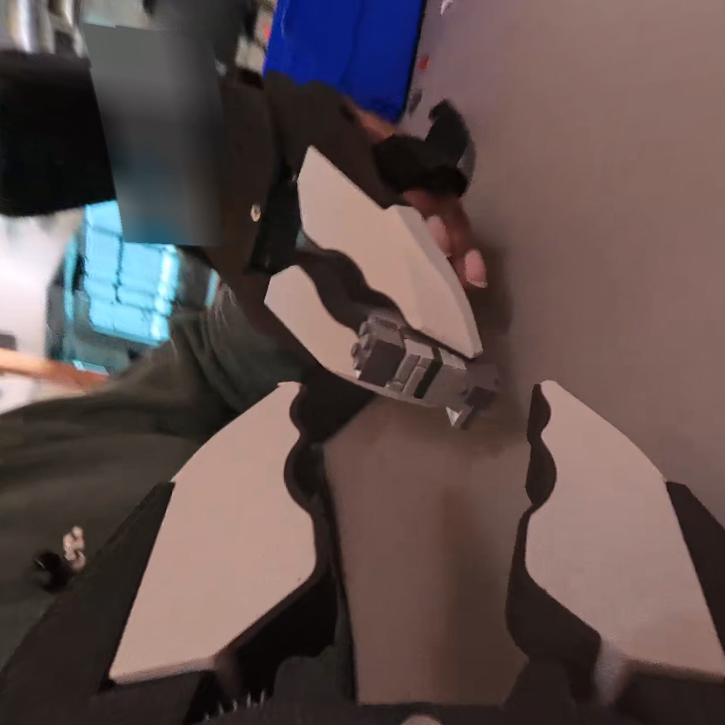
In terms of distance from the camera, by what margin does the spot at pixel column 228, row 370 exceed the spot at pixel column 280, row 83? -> Approximately 265 mm
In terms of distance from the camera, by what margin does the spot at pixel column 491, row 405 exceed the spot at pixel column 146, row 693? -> Approximately 142 mm
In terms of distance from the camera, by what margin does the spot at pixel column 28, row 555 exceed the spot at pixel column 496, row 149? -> Approximately 55 mm
